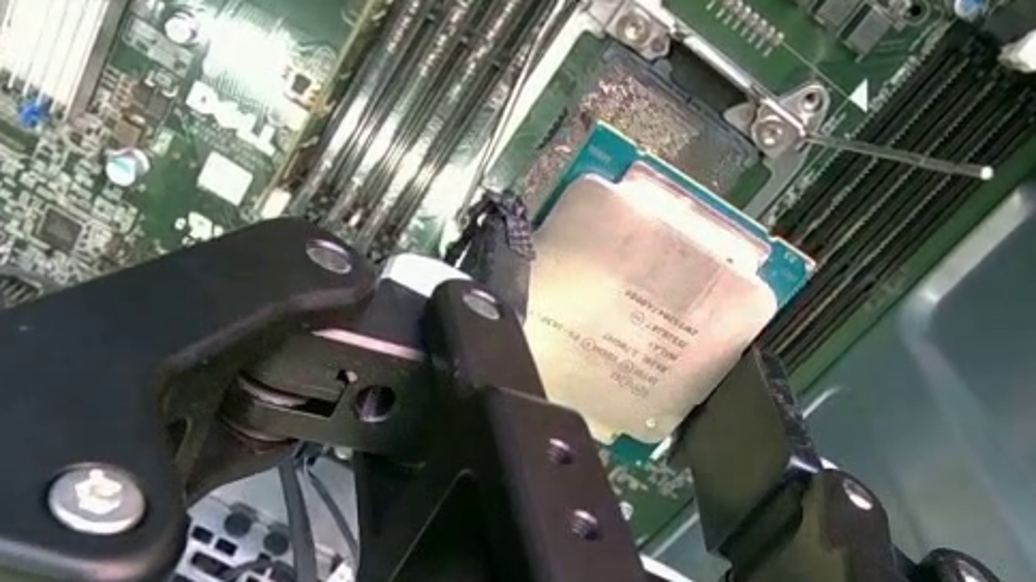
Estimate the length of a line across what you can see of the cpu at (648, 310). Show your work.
Physical size ≈ 4.4 cm
Edge pixels: (536, 233), (730, 367)
Apparent size = √((730 − 536)² + (367 − 233)²) = 236 px
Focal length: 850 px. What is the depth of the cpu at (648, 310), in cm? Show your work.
Distance from the camera = focal length × physical size ÷ apparent size = 850 × 4.4 ÷ 236 = 15.8 cm
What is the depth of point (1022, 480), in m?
0.188
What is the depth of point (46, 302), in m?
0.078
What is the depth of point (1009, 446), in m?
0.198
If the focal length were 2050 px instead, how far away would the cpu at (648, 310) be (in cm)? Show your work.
Distance from the camera = focal length × physical size ÷ apparent size = 2050 × 4.4 ÷ 236 = 38.2 cm
